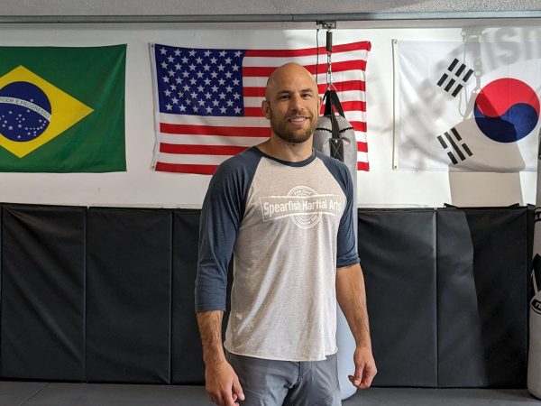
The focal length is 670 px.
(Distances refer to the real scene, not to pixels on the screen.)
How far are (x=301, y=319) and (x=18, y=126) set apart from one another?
372 centimetres

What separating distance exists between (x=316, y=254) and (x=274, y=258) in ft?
0.42

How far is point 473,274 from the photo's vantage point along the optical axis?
14.9 feet

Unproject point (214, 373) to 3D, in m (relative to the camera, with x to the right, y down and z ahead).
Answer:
(-0.15, 0.45, 1.78)

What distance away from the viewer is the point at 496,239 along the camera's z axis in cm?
453

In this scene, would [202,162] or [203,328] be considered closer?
[203,328]

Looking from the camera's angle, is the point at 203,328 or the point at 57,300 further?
the point at 57,300

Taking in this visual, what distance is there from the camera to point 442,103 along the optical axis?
4797 mm

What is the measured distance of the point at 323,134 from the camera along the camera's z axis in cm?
416

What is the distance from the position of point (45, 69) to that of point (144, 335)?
2072mm

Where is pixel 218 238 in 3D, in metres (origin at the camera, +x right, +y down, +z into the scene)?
(-0.14, 0.10, 1.86)

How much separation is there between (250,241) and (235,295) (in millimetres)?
167

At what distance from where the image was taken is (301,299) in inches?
73.7

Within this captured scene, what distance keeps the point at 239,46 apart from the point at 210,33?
9.1 inches

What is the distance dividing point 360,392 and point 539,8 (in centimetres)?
279

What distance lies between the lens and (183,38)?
4.89 meters

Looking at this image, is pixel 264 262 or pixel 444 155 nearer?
pixel 264 262

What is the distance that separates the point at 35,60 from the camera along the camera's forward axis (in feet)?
16.1

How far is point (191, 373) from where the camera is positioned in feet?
15.0

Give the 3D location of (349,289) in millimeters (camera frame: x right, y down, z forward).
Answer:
(248, 271, 2100)

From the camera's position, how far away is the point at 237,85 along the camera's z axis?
4.85m
